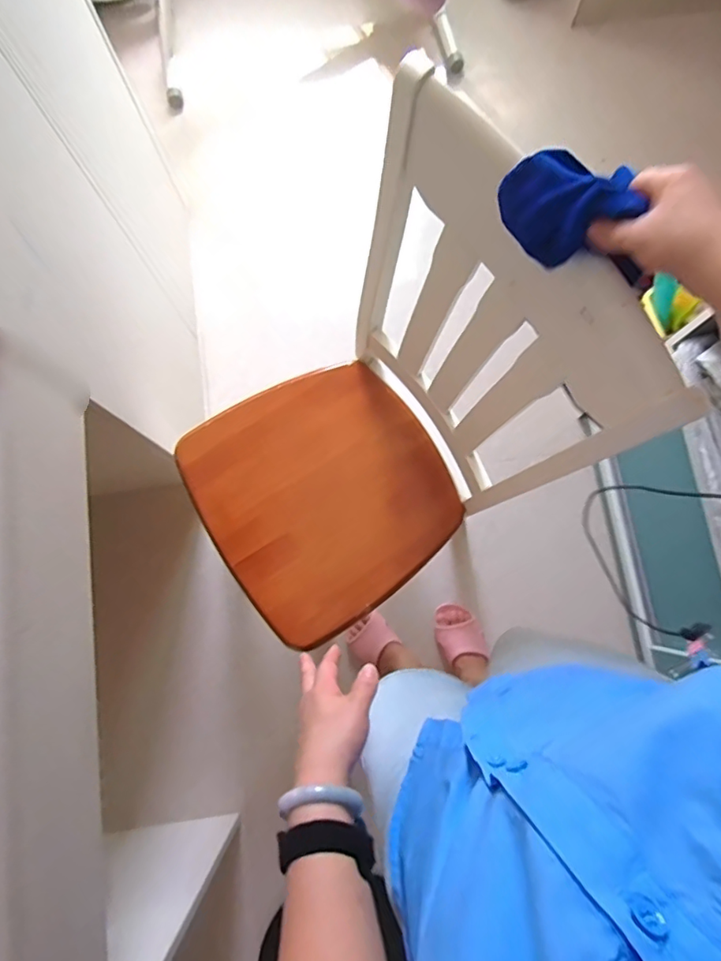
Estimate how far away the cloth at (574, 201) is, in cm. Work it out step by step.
Edge pixels: (513, 238), (627, 167)
Real size: about 11.7 cm
Size in pixels = sqrt((627 - 513)^2 + (238 - 167)^2) = 134 px
Focal length: about 530 px
Depth = focal length * real size / size in pixels = 530 * 11.7 / 134 = 46.3 cm
